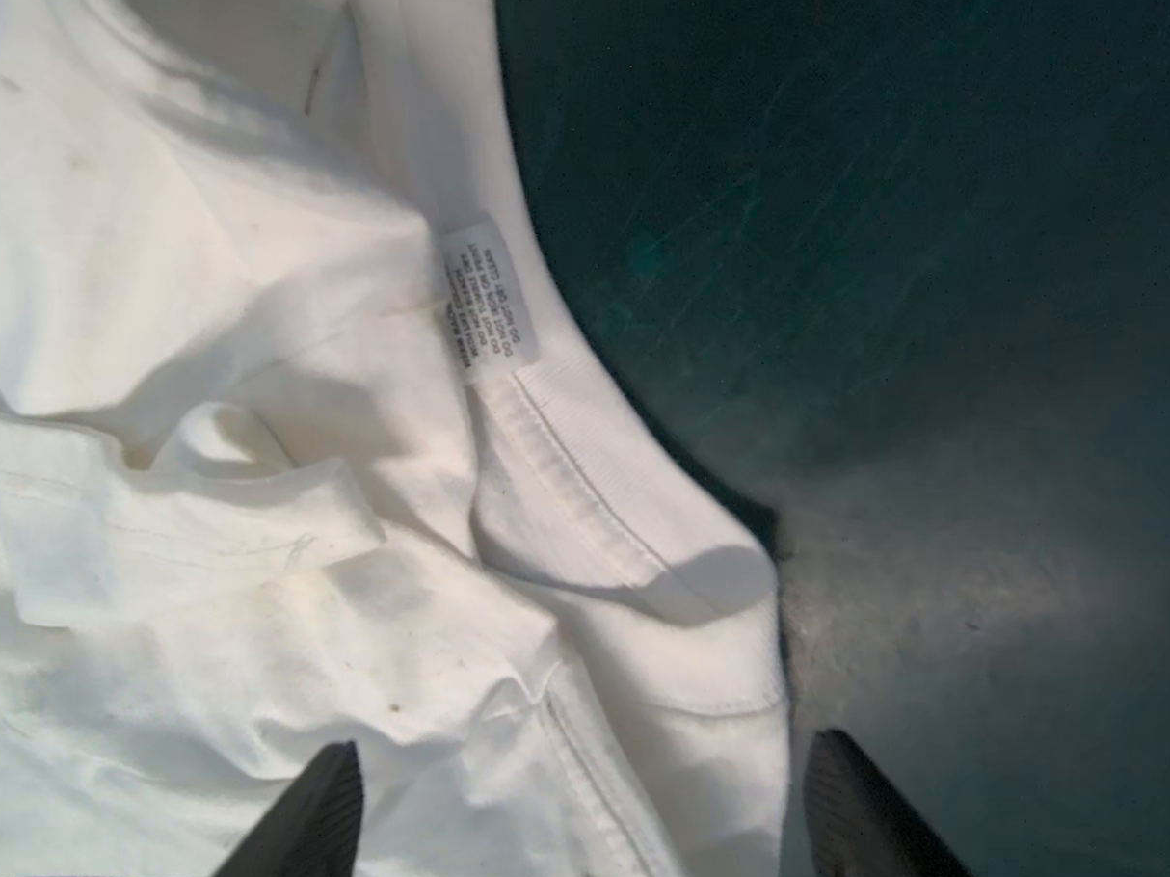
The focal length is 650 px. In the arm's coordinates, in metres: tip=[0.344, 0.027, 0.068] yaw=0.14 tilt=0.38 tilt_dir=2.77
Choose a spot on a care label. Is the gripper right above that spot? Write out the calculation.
Care label: at (489, 318)
Spot straight below the gripper: (628, 597)
Gap right in the picture ≈ -0.032 m
Gap up in the picture ≈ 0.055 m
Picture right, in the arm's axes = (cos(yaw), sin(yaw)) = (cos(0.14), sin(0.14)) = (0.990, 0.140)
Picture up, in the arm's axes = (-sin(yaw), cos(yaw)) = (-0.140, 0.990)
Move = gap right · picture right + gap up · picture up = -0.032 · (0.990, 0.140) + 0.055 · (-0.140, 0.990) = (-0.039, 0.050) m
Goal = tip + move = (0.344, 0.027) + (-0.039, 0.050) = (0.305, 0.077) m
Length of the move = √((-0.039)² + 0.050²) = 0.063 m
Lined up (within 0.02 m)? 0.063 ≥ 0.02, so no
